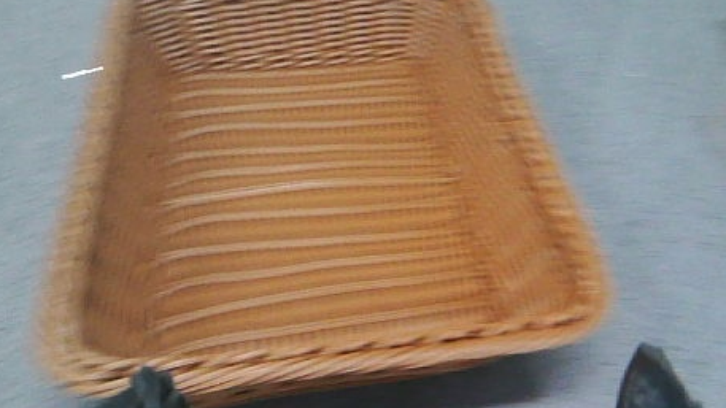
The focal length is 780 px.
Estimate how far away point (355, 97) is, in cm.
53.8
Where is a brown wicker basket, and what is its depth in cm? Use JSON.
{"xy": [321, 200], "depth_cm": 45.7}
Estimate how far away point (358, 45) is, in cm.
56.0
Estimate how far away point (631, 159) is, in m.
0.529
